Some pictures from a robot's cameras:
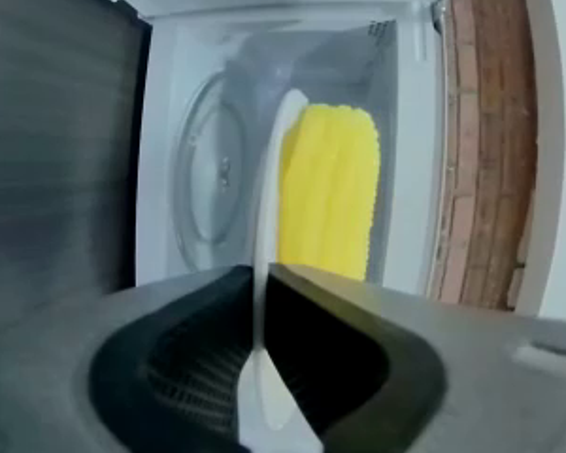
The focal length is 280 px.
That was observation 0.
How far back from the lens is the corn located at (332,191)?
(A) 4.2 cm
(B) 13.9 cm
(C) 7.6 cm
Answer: (B)
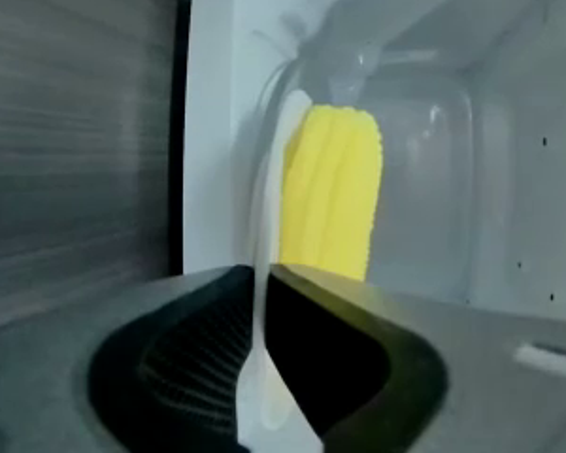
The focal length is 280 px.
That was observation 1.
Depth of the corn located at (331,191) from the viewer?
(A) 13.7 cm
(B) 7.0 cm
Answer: (A)
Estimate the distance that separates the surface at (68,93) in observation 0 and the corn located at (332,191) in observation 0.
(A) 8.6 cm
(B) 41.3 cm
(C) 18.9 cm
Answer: (C)
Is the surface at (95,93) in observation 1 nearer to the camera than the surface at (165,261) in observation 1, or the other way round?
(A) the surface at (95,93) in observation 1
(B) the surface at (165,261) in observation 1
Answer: (A)
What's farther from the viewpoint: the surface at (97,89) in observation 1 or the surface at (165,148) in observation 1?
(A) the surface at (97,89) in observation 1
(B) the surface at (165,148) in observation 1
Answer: (B)
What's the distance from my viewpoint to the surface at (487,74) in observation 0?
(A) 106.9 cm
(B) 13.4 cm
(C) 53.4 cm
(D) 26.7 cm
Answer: (C)
